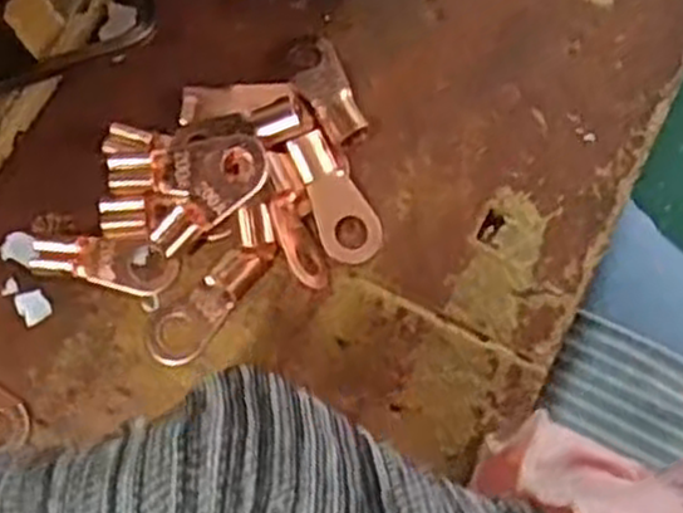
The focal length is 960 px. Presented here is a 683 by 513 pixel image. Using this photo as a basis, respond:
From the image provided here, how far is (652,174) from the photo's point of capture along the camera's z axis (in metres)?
1.001

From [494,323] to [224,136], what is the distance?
97 mm

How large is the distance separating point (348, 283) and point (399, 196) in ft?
0.101

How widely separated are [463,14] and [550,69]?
0.108 feet

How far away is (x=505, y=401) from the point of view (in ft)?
0.900

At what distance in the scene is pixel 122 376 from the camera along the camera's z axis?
0.916 feet

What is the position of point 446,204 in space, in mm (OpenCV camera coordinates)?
(32, -16, 287)

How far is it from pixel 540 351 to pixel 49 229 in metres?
0.150

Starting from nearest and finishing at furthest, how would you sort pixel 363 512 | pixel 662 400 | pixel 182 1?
1. pixel 363 512
2. pixel 182 1
3. pixel 662 400

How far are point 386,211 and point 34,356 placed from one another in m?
0.111

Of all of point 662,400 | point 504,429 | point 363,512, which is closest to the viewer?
point 363,512

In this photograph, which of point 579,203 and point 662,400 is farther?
point 662,400

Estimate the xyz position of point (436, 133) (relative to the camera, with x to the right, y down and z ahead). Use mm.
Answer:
(29, -38, 293)

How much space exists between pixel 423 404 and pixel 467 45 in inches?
4.45

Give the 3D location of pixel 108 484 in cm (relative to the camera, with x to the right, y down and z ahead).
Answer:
(-3.5, 3.4, 14.5)

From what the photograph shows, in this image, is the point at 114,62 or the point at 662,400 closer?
the point at 114,62

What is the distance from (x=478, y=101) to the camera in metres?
0.296

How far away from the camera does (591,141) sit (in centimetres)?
29.1

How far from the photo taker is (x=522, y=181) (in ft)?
0.950

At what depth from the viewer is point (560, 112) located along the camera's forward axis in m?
0.293

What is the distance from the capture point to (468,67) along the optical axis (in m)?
0.299

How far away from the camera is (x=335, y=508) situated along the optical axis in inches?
5.80
